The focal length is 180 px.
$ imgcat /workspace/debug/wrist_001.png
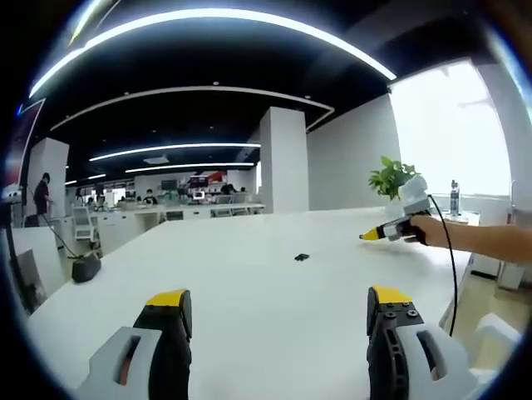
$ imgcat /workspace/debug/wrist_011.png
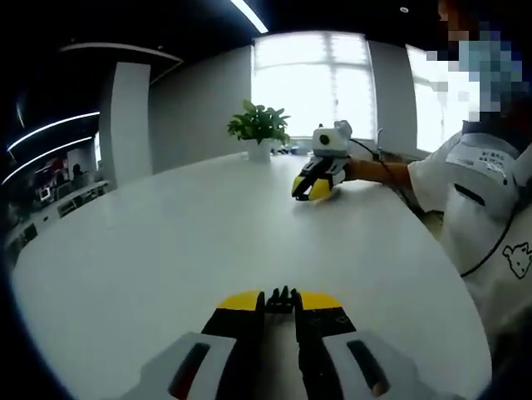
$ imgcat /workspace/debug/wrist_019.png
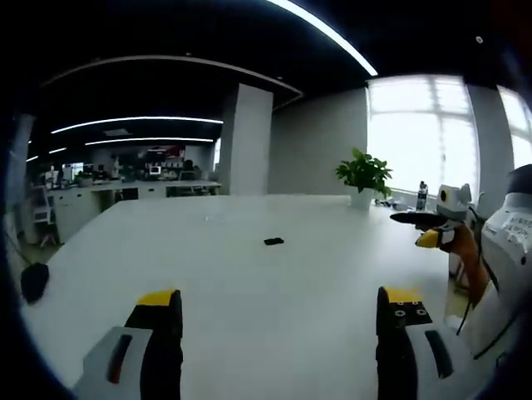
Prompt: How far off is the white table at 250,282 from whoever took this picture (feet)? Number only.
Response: 0.8

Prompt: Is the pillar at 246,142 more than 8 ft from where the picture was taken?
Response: yes

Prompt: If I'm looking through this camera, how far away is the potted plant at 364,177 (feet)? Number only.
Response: 3.1

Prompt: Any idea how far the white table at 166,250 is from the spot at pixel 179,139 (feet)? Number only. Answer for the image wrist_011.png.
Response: 10.8

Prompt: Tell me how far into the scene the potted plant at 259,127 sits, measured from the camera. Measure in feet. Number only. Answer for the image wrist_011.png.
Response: 3.0

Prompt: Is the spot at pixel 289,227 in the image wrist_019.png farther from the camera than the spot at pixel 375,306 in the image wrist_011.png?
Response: yes

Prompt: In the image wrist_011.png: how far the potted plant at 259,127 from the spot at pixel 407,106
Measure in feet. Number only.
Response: 7.5

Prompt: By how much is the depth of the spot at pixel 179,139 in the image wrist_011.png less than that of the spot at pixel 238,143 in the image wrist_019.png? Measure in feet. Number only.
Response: 1.9

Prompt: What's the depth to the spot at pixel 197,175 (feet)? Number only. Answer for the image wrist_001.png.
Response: 17.1

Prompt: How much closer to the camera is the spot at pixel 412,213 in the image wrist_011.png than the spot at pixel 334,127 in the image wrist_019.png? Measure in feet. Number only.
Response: 8.0

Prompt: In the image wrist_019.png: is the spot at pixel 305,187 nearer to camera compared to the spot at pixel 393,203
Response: no

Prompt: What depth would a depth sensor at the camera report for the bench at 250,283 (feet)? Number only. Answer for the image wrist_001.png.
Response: 0.8

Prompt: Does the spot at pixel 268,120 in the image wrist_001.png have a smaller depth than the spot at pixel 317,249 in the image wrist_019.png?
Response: no

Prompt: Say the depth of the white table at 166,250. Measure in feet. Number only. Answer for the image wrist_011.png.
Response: 0.6

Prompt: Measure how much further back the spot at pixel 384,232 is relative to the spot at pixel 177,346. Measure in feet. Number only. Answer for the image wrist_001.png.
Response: 0.9

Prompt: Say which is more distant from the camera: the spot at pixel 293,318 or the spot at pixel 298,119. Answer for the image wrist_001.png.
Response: spot at pixel 298,119

